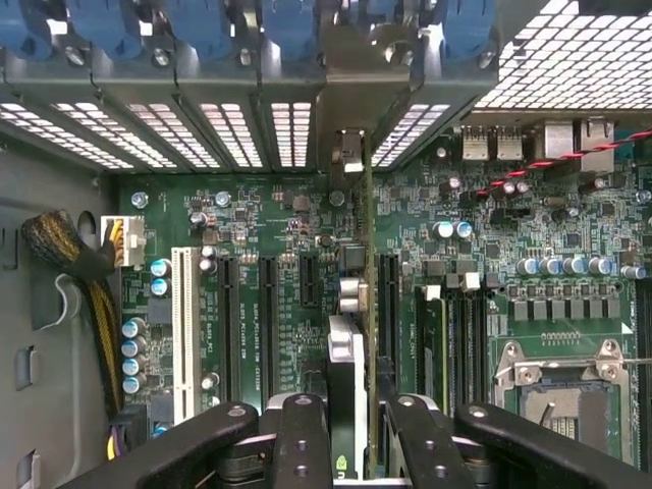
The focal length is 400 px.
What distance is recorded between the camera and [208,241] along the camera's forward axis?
0.671ft

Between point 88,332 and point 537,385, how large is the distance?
0.228 metres

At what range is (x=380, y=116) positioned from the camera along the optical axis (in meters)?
0.131

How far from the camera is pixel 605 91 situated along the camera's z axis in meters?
0.163

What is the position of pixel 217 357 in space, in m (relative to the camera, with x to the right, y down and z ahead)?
(-0.055, 0.055, 0.204)

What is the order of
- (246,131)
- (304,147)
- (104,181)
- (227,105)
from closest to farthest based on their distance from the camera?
1. (227,105)
2. (246,131)
3. (304,147)
4. (104,181)

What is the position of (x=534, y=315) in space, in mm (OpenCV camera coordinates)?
(110, 35, 210)

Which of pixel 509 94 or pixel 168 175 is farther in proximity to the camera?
pixel 168 175

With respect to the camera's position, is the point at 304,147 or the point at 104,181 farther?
the point at 104,181

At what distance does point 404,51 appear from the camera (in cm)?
10.2

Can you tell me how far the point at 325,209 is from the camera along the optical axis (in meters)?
0.210

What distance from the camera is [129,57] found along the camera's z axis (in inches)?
3.73

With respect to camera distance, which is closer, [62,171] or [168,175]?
[62,171]

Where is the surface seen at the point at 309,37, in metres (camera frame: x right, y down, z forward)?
(-0.004, -0.049, 0.092)

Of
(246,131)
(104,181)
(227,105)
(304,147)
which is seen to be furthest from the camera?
(104,181)

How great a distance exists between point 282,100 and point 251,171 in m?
0.095

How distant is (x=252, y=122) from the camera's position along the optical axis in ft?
0.427

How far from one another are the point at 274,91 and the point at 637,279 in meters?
0.227

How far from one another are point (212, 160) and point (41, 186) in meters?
0.067

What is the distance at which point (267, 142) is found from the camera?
15.3 cm

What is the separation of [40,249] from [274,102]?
0.307 feet

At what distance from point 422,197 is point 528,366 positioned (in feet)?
0.348

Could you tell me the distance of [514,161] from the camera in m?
0.205
